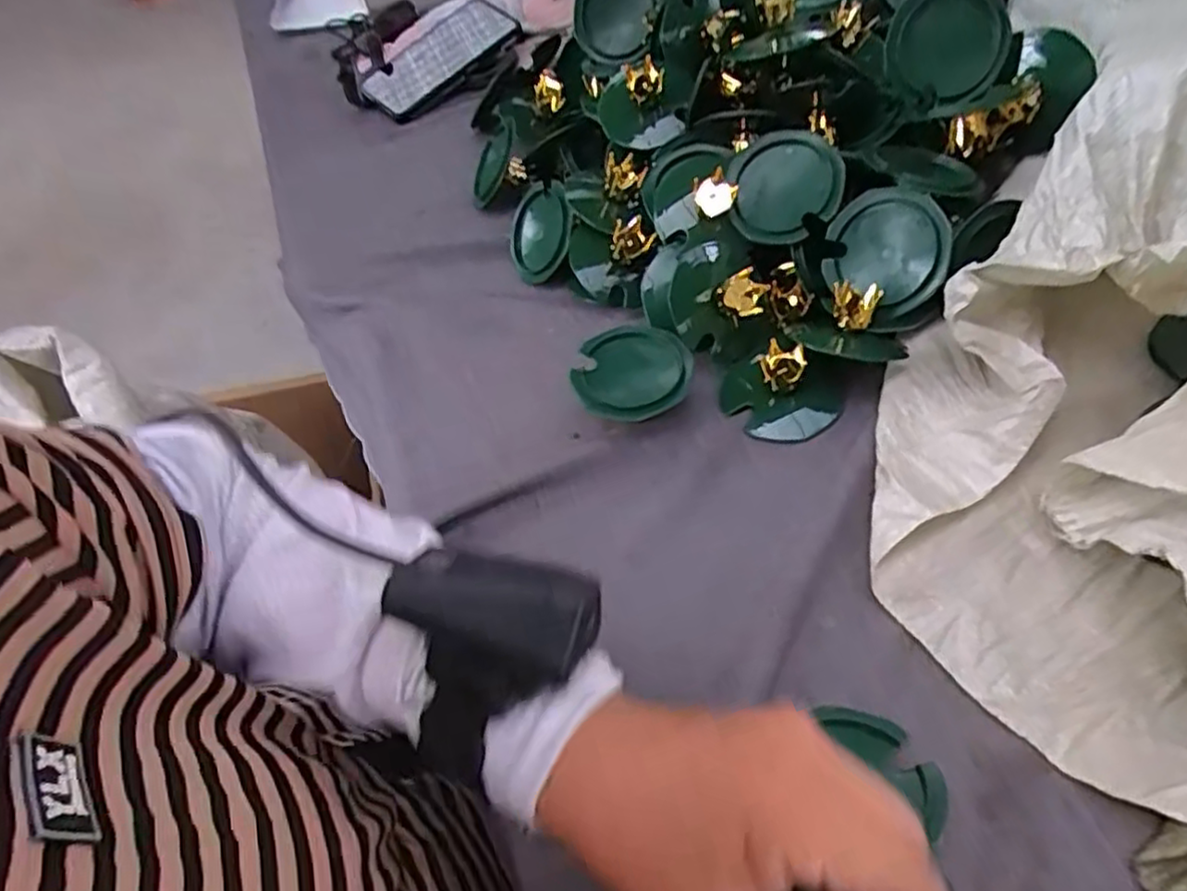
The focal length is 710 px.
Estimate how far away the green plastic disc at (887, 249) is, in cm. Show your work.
Endpoints: (917, 192), (832, 288)
True span ≈ 7.9 cm
Apparent span = √((917 − 832)² + (288 − 192)²) = 128 px
Depth = focal length × true span ÷ apparent span = 710 × 7.9 ÷ 128 = 43.8 cm
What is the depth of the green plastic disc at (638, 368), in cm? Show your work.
Endpoints: (569, 373), (692, 373)
True span ≈ 7.7 cm
Apparent span = 692 − 569 = 123 px
Depth = focal length × true span ÷ apparent span = 710 × 7.7 ÷ 123 = 44.4 cm
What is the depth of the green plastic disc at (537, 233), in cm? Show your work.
Endpoints: (549, 181), (535, 285)
True span ≈ 8.0 cm
Apparent span = √((549 − 535)² + (285 − 181)²) = 105 px
Depth = focal length × true span ÷ apparent span = 710 × 8.0 ÷ 105 = 54.1 cm
